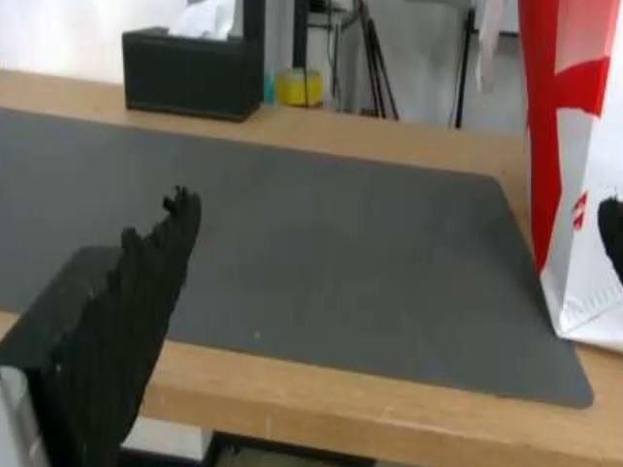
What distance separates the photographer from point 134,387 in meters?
0.097

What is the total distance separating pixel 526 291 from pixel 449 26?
2.741 metres

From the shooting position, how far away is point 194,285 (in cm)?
39.9

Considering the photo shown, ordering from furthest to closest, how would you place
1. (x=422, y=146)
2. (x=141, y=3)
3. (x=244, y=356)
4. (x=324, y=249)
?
(x=141, y=3), (x=422, y=146), (x=324, y=249), (x=244, y=356)

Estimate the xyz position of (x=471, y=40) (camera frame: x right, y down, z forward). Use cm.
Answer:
(93.3, -84.0, 263.1)

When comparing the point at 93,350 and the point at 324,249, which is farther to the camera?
the point at 324,249

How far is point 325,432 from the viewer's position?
0.994ft

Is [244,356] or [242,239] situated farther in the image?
[242,239]

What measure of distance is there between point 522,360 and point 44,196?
1.567 feet

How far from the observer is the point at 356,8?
2.577 meters

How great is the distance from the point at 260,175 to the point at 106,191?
0.172 m

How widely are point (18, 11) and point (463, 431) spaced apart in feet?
3.426

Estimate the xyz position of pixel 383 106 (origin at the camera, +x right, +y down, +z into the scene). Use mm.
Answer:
(465, -601, 2952)

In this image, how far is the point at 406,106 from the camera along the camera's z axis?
3.088 meters

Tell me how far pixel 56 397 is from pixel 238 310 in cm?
30.1

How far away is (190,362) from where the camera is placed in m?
0.329

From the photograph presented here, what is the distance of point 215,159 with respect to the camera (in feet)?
2.073

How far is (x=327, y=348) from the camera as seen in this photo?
1.134 ft

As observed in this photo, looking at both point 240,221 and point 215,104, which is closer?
point 240,221

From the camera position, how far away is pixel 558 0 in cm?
33.9

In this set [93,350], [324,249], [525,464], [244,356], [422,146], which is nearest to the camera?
[93,350]

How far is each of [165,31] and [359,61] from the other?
222.6 cm

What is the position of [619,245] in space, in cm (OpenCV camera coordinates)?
(7.5, 0.2, 10.8)
